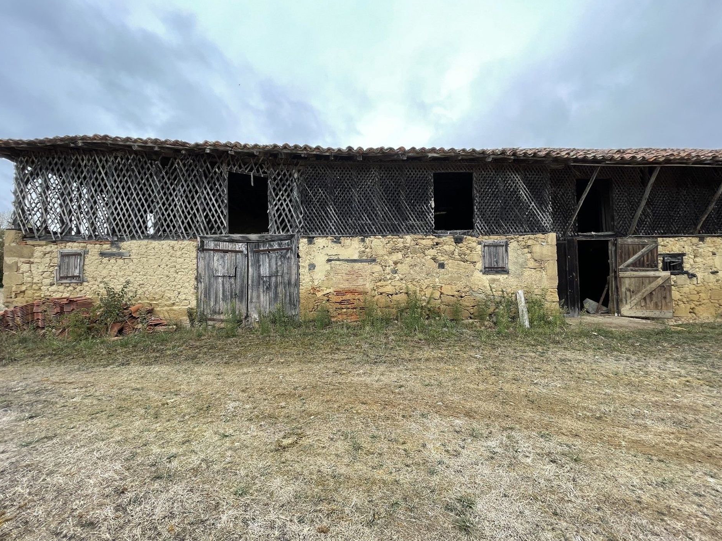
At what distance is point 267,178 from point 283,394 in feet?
18.7

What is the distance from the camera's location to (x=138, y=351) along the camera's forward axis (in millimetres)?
5438

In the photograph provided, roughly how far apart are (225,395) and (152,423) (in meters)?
0.75

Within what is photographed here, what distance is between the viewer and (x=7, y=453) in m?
2.44

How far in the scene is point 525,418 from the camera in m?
2.93

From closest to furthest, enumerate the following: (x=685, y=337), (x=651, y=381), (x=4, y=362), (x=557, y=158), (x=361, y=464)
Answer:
(x=361, y=464)
(x=651, y=381)
(x=4, y=362)
(x=685, y=337)
(x=557, y=158)

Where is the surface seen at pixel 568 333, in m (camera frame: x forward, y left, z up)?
(6.27, -4.34, -1.31)

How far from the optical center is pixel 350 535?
1.64 meters

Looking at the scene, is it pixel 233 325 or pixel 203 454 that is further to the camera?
pixel 233 325

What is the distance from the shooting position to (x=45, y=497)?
1951 mm

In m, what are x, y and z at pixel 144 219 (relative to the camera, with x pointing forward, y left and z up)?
(7.24, 5.18, 1.23)

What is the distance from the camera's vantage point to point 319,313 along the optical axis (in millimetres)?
6933

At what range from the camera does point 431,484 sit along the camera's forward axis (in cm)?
203

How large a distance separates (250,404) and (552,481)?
2.80 metres

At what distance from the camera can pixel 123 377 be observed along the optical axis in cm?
423

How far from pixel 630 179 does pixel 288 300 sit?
9895 mm

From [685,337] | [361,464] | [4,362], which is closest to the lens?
[361,464]

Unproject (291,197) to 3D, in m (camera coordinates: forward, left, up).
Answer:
(7.43, 1.72, 1.81)

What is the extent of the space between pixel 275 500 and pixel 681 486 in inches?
106

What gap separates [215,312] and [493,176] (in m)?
7.71

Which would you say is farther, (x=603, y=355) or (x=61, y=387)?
(x=603, y=355)

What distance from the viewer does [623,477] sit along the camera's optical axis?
2.09m

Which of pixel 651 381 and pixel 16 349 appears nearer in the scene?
pixel 651 381
